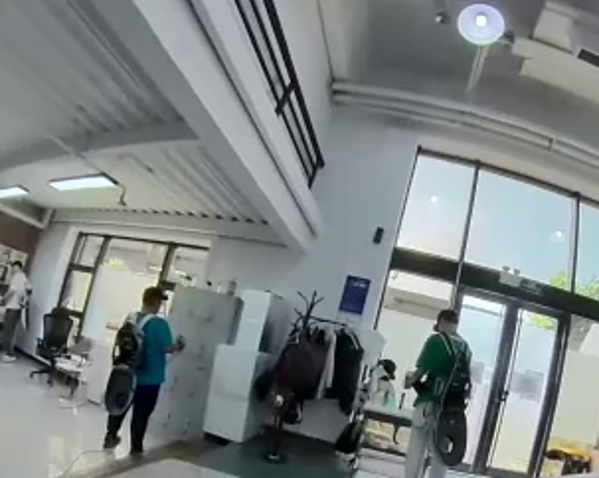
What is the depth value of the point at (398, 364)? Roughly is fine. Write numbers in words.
three hundred thirty-one centimetres

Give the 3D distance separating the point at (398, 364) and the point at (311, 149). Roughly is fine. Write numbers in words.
two hundred ninety-six centimetres

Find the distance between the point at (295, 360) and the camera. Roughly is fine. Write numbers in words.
two hundred sixty-two centimetres

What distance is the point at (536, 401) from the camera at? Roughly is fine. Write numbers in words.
two hundred fifty-three centimetres

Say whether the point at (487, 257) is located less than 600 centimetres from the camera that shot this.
yes

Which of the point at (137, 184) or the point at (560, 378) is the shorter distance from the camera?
the point at (560, 378)

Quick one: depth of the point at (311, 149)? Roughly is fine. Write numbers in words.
four hundred four centimetres

